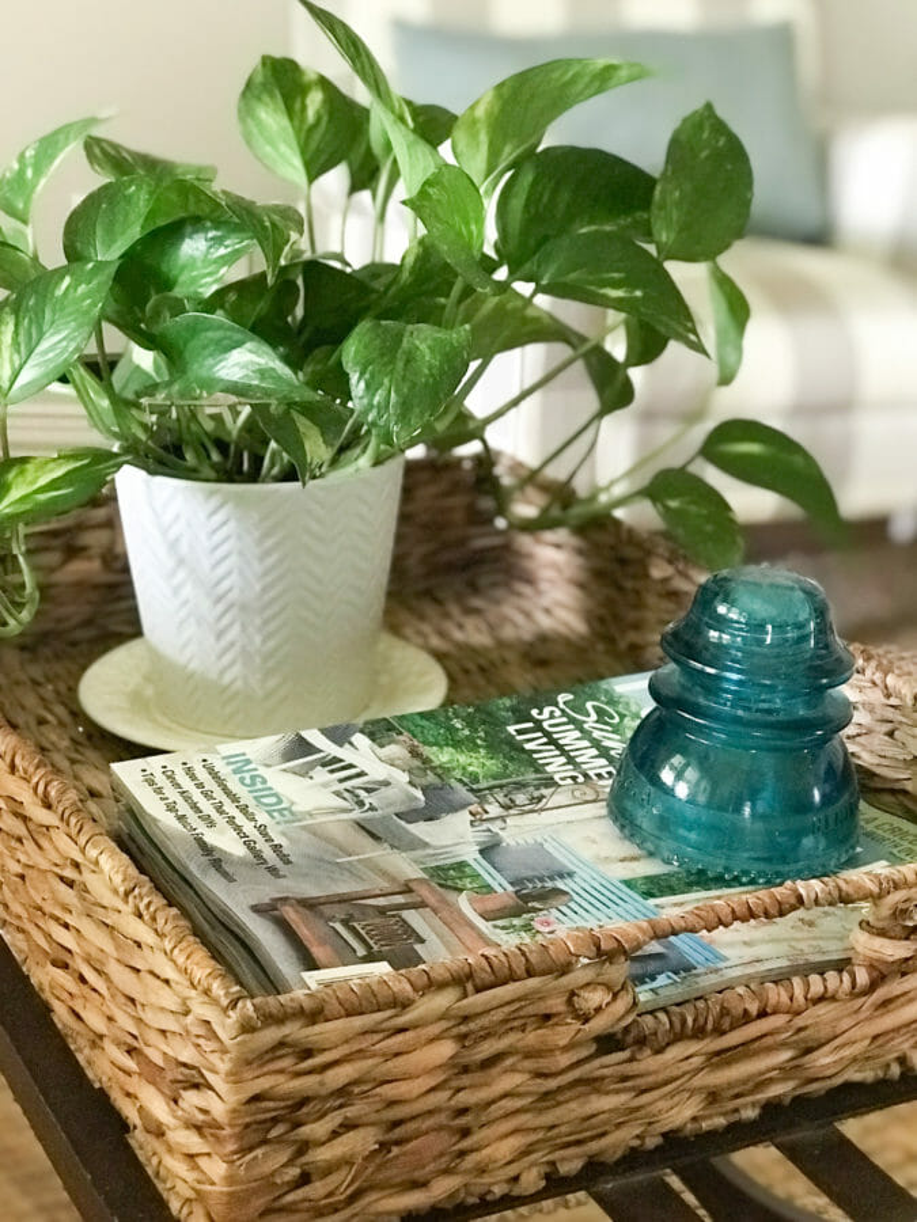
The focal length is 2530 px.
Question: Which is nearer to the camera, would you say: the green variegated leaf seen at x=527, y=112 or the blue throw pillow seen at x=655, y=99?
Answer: green variegated leaf

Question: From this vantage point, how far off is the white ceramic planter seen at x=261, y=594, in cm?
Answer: 112.2

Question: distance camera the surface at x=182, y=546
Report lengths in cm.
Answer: 111.8

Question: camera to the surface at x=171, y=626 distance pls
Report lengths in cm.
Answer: 114.6

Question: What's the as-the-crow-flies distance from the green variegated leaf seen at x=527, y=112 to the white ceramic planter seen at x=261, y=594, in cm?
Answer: 24.0

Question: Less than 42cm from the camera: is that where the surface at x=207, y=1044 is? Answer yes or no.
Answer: No.

